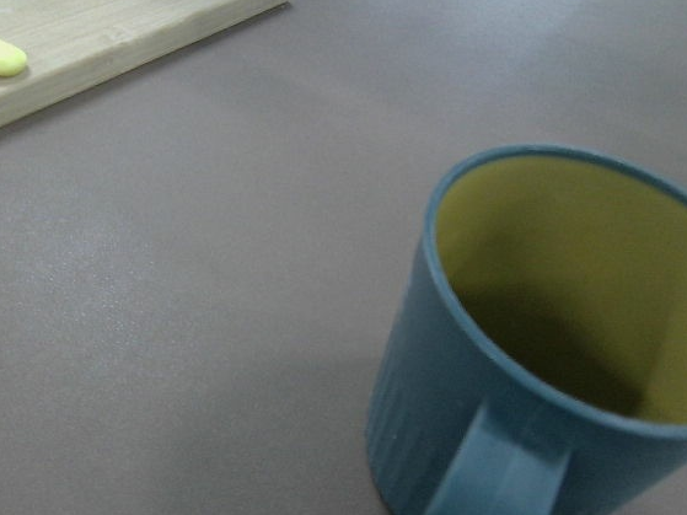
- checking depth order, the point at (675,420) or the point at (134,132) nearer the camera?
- the point at (675,420)
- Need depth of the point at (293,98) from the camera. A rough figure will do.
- 13 inches
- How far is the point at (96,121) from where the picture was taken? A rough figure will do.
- 11 inches
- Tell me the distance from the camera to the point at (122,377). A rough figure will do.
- 8 inches
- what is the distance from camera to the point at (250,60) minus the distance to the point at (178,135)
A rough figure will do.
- 2 inches
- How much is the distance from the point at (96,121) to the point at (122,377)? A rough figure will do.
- 6 inches
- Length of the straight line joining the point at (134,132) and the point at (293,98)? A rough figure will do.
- 4 inches
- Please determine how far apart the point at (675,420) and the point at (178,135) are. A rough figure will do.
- 9 inches
